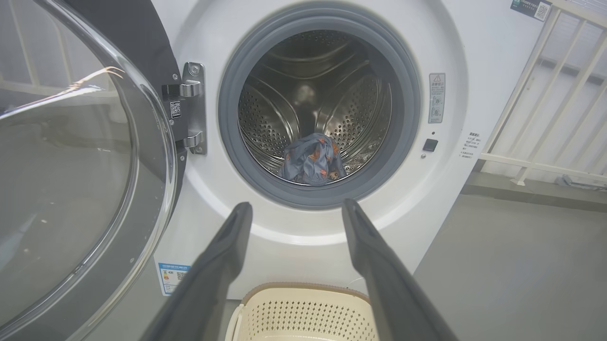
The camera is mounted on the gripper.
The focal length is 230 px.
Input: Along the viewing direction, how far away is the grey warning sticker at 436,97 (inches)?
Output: 14.1 in
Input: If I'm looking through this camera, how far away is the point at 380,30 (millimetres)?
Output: 306 mm
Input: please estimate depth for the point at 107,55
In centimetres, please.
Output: 15.2 cm
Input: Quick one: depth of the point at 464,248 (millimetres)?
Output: 842 mm
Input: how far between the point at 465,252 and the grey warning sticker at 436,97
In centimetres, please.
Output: 73.5 cm
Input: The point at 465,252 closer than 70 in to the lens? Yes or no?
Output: yes
